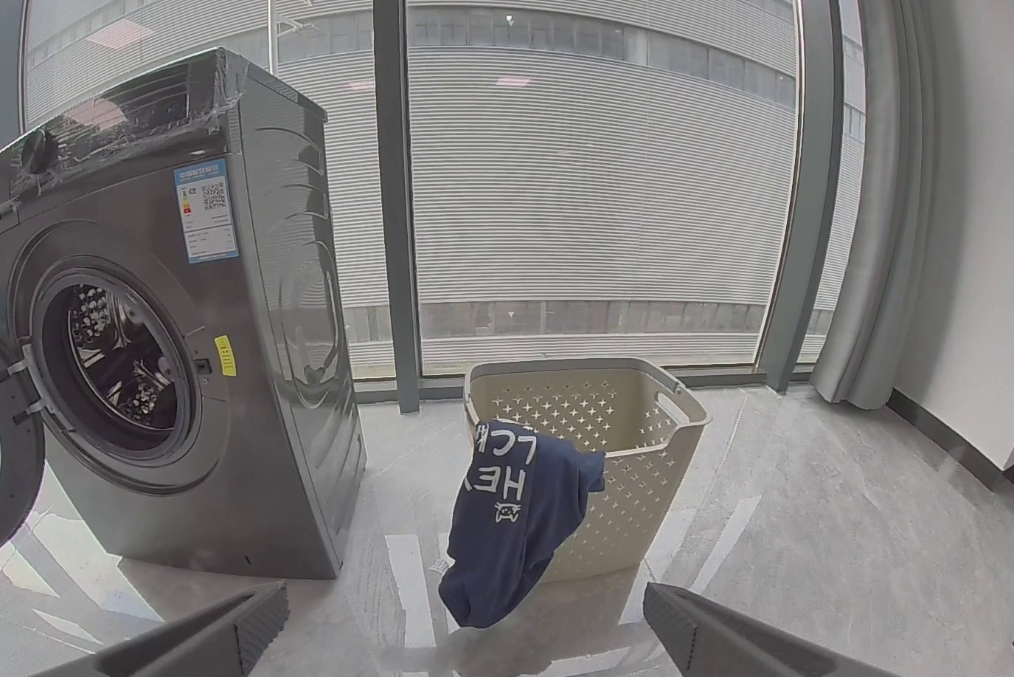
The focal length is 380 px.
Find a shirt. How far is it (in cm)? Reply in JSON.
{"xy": [514, 515], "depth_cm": 47.5}
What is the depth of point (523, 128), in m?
1.006
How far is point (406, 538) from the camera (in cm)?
79.3
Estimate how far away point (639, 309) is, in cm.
131.4
